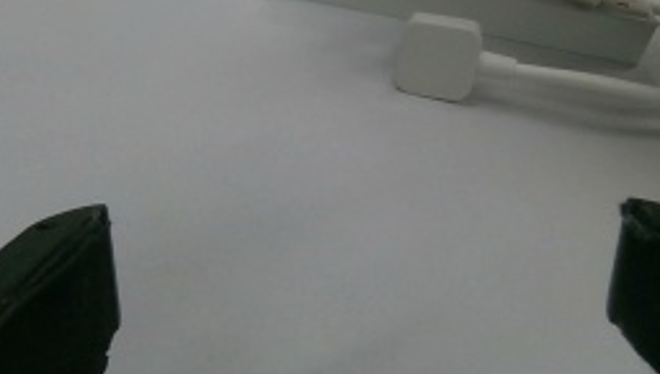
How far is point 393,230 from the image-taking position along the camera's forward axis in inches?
8.22

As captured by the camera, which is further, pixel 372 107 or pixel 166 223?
pixel 372 107

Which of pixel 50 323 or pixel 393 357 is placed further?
pixel 393 357

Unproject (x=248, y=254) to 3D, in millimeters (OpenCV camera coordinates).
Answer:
(-28, 23, 193)

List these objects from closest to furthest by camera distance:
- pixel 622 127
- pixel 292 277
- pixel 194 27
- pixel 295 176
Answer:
pixel 292 277 < pixel 295 176 < pixel 622 127 < pixel 194 27

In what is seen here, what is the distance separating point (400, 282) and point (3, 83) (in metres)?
0.193

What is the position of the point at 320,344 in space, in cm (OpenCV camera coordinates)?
(-0.3, 4.8, 17.2)

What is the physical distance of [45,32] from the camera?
0.275 metres

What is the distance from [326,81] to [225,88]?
0.160 feet

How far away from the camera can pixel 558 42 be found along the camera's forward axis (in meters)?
0.317

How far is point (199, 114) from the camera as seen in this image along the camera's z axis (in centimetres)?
24.3

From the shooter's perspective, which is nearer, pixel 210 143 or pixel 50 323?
pixel 50 323

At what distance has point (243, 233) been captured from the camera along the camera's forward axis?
19.9 cm

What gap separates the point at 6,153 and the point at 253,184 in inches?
3.84

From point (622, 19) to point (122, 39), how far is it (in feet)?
0.859

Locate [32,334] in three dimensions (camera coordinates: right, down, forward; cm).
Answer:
(-3.6, 1.8, 6.5)

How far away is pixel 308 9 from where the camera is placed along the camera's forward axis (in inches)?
12.68

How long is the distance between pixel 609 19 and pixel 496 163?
12.7cm

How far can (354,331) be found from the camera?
177 millimetres

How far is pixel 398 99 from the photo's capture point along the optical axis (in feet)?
0.883

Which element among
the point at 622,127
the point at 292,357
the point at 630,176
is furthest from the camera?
the point at 622,127

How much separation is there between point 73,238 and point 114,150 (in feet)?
0.507

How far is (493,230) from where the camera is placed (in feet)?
0.706
